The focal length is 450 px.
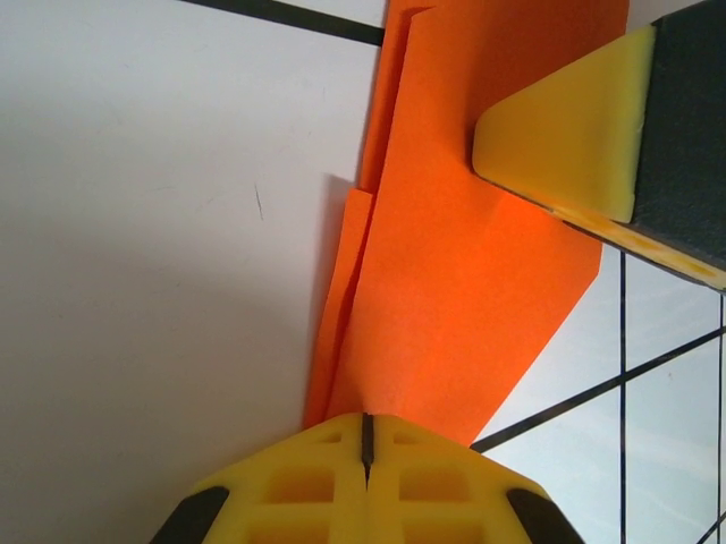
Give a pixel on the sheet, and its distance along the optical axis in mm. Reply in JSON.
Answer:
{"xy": [454, 261], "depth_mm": 108}

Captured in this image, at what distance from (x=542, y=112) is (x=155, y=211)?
7.7 centimetres

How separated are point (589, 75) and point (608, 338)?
10.3 cm

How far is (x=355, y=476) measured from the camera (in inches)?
2.64

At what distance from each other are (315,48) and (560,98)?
0.162 ft

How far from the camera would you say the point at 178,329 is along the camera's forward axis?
7.5 cm

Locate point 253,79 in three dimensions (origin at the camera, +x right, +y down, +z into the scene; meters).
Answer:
(-0.019, -0.035, 0.080)

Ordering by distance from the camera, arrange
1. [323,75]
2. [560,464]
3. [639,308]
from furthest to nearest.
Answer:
[639,308]
[560,464]
[323,75]

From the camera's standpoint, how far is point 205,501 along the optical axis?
6.1 cm

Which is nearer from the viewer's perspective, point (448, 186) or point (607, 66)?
point (607, 66)

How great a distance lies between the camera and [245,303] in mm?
81

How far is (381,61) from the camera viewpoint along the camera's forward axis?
0.095 metres

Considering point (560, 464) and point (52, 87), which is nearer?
point (52, 87)

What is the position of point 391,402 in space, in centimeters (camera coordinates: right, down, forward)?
(0.7, 2.8, 9.9)

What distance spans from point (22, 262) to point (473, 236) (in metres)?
0.090

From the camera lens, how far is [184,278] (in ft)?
0.245

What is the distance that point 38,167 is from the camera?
0.205 ft

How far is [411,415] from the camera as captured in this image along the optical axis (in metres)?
0.103
